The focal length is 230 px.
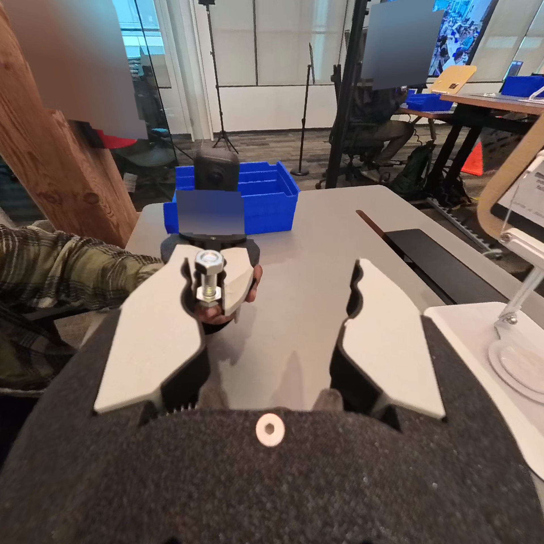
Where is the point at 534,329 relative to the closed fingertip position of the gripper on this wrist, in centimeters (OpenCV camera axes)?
(39.6, 9.7, 20.1)

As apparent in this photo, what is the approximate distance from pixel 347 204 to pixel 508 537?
0.70 m

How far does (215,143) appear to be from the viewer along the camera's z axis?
403.3 centimetres

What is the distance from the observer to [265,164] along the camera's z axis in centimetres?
63.5

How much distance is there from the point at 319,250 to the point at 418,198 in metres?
2.45

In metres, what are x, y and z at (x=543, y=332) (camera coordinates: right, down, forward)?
(0.406, 0.091, 0.341)

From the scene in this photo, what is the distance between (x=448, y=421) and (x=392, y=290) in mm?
52

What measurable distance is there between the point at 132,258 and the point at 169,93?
4734 mm

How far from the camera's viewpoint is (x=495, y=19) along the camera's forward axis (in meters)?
4.03

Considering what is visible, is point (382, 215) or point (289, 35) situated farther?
point (289, 35)

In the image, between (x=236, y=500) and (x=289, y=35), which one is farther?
(x=289, y=35)

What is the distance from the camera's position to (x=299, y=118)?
4.57m

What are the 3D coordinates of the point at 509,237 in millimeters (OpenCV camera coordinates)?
(268, -39, 257)

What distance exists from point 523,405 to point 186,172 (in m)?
0.76

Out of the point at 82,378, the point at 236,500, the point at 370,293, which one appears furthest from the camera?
the point at 370,293

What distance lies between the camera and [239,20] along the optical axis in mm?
3596

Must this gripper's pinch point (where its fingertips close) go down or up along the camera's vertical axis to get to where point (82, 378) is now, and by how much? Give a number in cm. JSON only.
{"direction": "down", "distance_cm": 3.8}

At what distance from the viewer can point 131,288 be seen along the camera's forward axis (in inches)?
12.88

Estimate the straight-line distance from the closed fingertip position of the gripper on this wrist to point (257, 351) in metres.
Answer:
0.22

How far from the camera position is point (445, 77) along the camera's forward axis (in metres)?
2.12

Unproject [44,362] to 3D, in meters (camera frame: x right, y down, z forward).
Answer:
(-0.365, 0.145, 0.367)

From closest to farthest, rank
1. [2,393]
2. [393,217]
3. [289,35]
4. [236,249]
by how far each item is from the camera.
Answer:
[236,249] → [2,393] → [393,217] → [289,35]

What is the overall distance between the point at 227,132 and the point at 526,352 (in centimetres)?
523.4

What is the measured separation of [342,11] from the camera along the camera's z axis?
12.396 feet

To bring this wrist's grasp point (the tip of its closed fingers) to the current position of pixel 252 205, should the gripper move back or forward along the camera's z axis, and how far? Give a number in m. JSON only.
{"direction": "forward", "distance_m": 0.341}

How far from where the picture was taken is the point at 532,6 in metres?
4.01

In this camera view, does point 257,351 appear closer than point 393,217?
Yes
